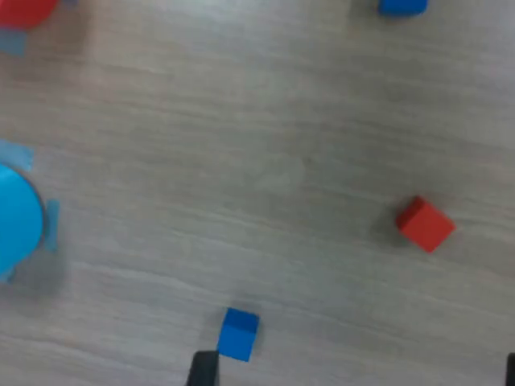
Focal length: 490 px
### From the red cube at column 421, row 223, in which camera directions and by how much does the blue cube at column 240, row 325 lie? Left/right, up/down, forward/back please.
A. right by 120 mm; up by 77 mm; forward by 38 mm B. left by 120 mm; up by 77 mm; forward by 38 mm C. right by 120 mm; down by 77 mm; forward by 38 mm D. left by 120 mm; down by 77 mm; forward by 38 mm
D

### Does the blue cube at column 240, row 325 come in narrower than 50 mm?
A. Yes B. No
A

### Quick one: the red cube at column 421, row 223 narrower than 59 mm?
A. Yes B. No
A

